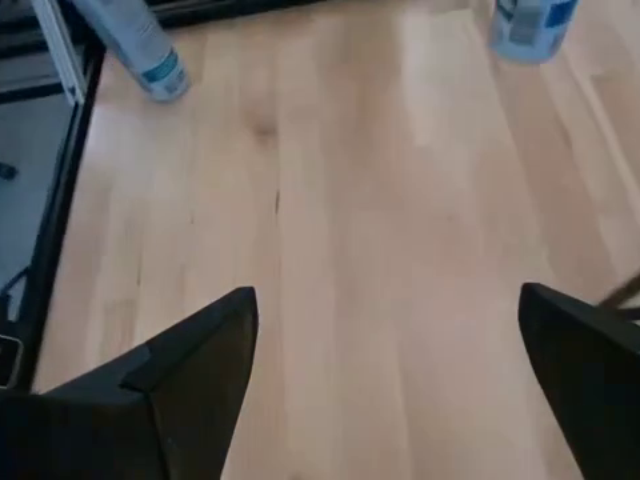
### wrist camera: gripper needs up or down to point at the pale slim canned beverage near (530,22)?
Up

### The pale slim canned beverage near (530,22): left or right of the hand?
Right

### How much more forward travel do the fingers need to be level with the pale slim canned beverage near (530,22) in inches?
9.9 inches

